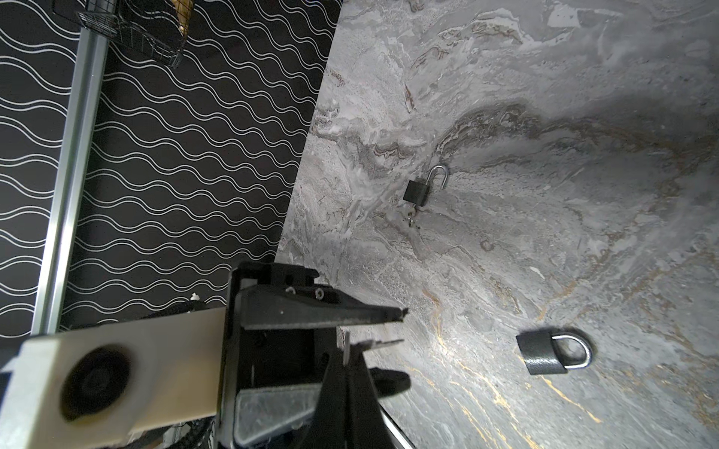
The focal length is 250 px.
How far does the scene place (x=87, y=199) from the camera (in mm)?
455

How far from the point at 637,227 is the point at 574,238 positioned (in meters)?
0.038

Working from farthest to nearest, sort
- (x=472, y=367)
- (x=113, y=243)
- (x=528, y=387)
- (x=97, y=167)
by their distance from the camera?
(x=113, y=243) > (x=97, y=167) > (x=472, y=367) > (x=528, y=387)

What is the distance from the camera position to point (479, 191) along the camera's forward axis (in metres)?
0.296

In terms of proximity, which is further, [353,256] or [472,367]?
[353,256]

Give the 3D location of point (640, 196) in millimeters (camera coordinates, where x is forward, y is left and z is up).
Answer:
(202, -236, 16)

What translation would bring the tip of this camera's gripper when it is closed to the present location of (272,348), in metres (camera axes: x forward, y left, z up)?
(0.048, 0.041, -0.019)

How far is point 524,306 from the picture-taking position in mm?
249

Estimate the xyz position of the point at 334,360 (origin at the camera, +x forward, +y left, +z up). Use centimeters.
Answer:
(8.5, 0.4, -4.5)

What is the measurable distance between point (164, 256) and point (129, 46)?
0.378 metres

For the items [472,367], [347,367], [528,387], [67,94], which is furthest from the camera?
[67,94]

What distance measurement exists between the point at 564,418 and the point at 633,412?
0.150 ft

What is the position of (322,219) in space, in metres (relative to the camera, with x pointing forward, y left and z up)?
(0.523, 0.052, -0.001)

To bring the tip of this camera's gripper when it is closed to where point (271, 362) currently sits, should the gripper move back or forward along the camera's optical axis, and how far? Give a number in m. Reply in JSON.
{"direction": "forward", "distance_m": 0.045}

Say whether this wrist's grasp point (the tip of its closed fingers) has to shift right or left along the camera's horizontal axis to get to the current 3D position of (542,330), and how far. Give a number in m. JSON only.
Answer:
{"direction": "right", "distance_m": 0.184}

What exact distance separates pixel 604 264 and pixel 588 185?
6.6cm

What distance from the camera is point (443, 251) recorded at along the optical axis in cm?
31.8

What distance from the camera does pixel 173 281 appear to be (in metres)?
0.574

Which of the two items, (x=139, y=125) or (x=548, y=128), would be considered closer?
(x=548, y=128)

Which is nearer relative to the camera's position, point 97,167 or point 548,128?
point 548,128

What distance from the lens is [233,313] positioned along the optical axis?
0.473 ft

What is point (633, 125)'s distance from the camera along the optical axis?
0.211 meters

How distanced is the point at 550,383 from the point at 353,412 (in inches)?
10.25

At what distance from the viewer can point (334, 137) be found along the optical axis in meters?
0.534

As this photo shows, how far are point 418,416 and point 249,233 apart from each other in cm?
52.4

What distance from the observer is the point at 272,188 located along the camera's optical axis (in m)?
0.666

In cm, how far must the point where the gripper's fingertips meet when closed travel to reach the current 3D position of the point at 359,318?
1.6
